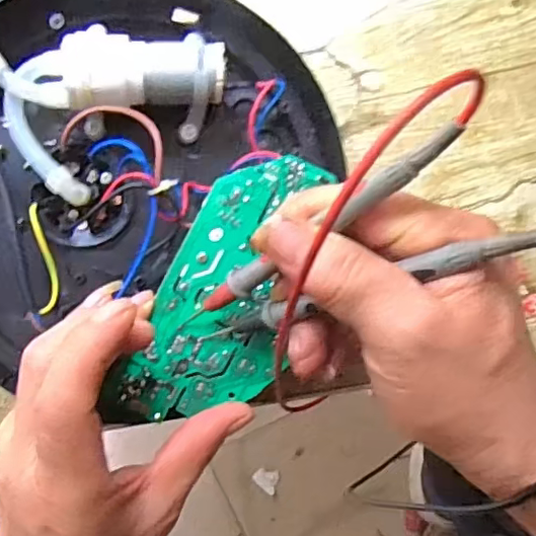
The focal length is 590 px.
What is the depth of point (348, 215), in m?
0.237
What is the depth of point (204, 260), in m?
0.287
